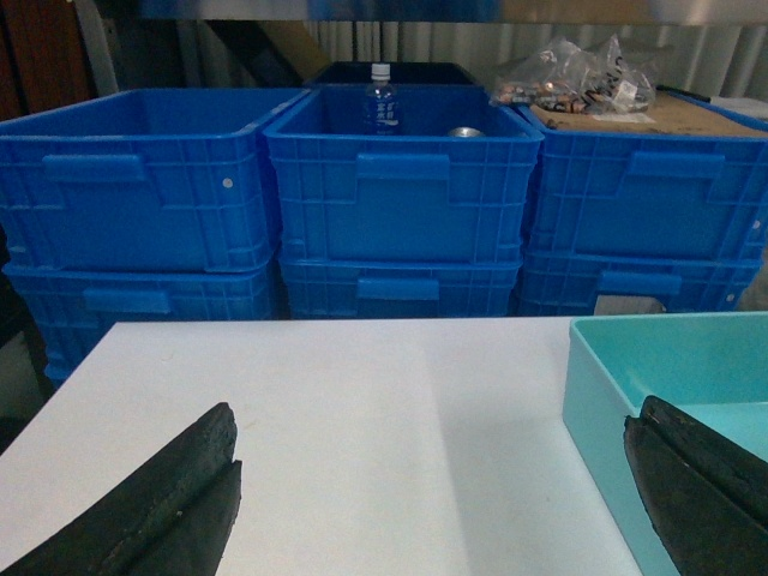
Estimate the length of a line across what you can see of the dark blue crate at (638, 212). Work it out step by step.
Real size ~ 15.7 cm
Edge pixels: (634, 256), (646, 134)
Size in pixels = sqrt((646 - 634)**2 + (256 - 134)**2) = 123 px
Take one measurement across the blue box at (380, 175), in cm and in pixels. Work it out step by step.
Real size ~ 28.9 cm
Edge pixels: (277, 175), (528, 175)
Size in pixels = 528 - 277 = 251 px
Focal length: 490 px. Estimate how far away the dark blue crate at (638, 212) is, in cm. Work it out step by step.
Distance = focal length * real size / size in pixels = 490 * 15.7 / 123 = 62.5 cm
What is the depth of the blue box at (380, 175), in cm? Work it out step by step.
Distance = focal length * real size / size in pixels = 490 * 28.9 / 251 = 56.4 cm
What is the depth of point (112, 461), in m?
0.41
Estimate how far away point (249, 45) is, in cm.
125.4
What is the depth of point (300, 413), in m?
0.46
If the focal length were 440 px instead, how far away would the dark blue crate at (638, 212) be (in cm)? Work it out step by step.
Distance = focal length * real size / size in pixels = 440 * 15.7 / 123 = 56.2 cm
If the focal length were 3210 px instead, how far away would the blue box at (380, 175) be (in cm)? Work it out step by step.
Distance = focal length * real size / size in pixels = 3210 * 28.9 / 251 = 369.6 cm
